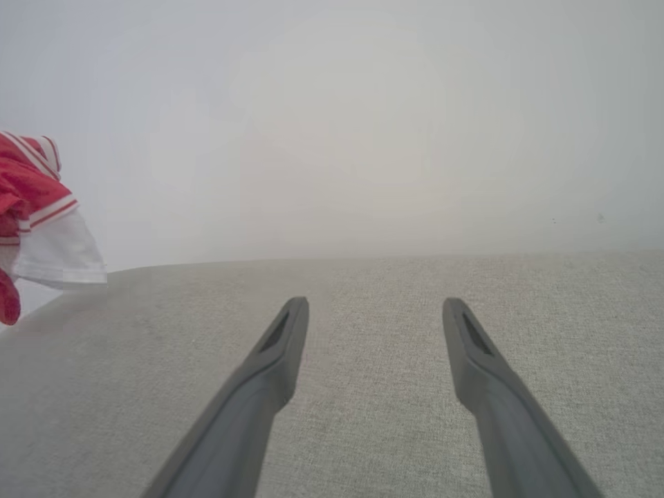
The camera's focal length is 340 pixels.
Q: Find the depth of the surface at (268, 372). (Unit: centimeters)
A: I'd say 8.2 centimeters.
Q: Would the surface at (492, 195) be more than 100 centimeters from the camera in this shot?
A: no
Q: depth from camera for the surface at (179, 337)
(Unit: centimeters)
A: 34.4 centimeters or so.
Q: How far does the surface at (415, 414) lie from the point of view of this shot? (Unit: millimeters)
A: Around 199 millimeters.
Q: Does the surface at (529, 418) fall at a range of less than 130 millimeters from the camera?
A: yes
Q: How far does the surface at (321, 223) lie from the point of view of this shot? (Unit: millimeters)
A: Roughly 617 millimeters from the viewpoint.
